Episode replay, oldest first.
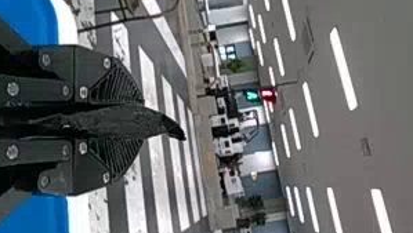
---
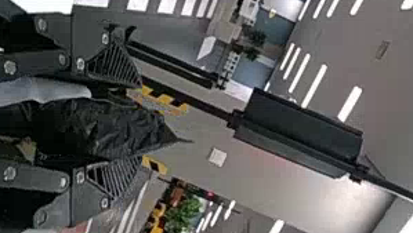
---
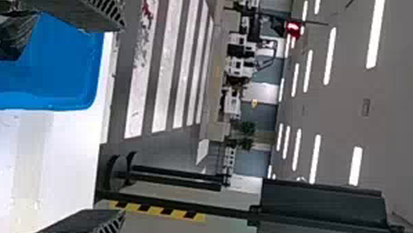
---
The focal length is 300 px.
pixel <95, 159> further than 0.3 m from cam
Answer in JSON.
{"estimate": true}
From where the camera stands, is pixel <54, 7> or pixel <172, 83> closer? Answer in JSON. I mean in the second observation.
{"estimate": "pixel <54, 7>"}
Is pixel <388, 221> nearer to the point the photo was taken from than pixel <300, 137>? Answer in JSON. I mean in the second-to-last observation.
{"estimate": false}
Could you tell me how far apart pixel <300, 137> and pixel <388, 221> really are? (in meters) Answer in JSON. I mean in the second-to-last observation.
{"estimate_m": 1.35}
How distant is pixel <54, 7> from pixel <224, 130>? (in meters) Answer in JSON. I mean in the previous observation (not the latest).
{"estimate_m": 1.95}
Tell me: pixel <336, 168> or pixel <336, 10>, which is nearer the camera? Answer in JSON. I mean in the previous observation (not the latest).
{"estimate": "pixel <336, 168>"}
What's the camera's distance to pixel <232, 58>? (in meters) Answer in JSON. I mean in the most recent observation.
{"estimate_m": 8.58}
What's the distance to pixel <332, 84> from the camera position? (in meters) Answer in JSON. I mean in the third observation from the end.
{"estimate_m": 4.66}
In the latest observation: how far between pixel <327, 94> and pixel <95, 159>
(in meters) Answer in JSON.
{"estimate_m": 6.00}
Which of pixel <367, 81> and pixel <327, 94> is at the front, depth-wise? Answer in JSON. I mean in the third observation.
{"estimate": "pixel <367, 81>"}
